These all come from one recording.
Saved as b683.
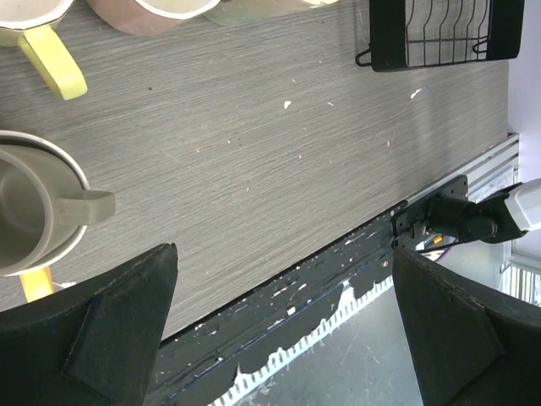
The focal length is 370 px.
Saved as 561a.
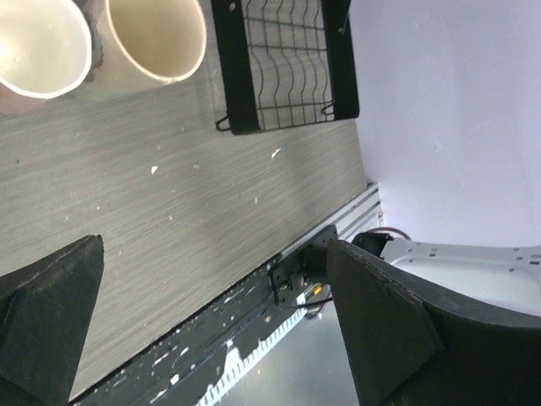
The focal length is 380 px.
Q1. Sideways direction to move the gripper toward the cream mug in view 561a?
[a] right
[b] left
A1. [b] left

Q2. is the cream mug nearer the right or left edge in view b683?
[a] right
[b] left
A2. [b] left

